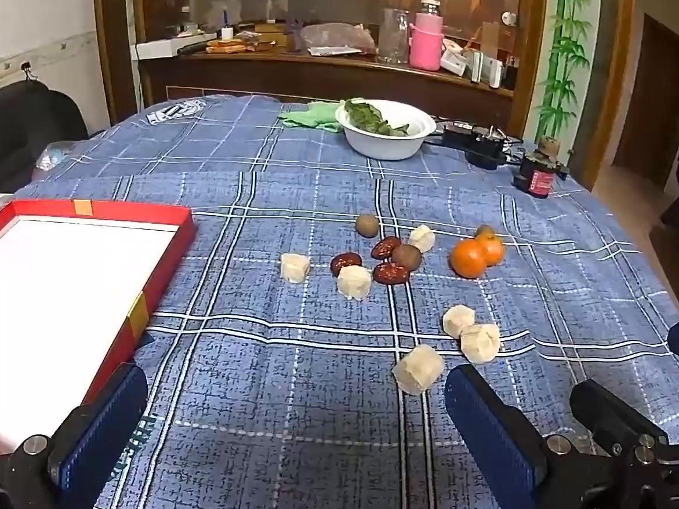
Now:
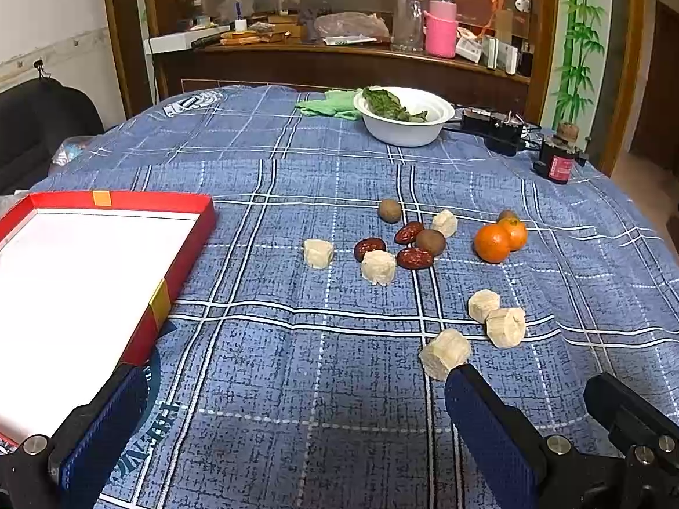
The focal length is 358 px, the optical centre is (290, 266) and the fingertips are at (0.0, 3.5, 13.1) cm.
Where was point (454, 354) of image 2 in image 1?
[427, 370]
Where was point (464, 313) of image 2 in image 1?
[438, 329]
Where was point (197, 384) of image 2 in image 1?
[173, 396]
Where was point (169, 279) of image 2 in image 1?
[147, 291]
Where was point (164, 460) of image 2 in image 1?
[141, 470]
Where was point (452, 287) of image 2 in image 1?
[427, 302]
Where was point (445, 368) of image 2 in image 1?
[417, 383]
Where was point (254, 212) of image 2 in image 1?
[232, 225]
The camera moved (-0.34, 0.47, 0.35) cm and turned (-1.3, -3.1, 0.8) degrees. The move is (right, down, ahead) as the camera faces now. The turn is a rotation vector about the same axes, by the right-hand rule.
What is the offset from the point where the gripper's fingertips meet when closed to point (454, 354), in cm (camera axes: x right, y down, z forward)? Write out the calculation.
In image 1: (427, 370)
Lens distortion: too large to triangulate
Depth ≈ 19.0 cm
Right of the camera ≈ 9.6 cm
Down from the camera ≈ 5.2 cm
Offset = (right, down, depth) − fingertips = (9.6, 5.2, 19.0) − (0.0, 3.5, 13.1) = (9.6, 1.7, 5.9) cm
Between the fingers? no
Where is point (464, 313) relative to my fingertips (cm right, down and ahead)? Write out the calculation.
In image 1: (438, 329)
Lens distortion: too large to triangulate
Depth ≈ 24.1 cm
Right of the camera ≈ 12.9 cm
Down from the camera ≈ 3.5 cm
Offset = (right, down, depth) − fingertips = (12.9, 3.5, 24.1) − (0.0, 3.5, 13.1) = (12.9, 0.0, 11.0) cm
Between the fingers? no
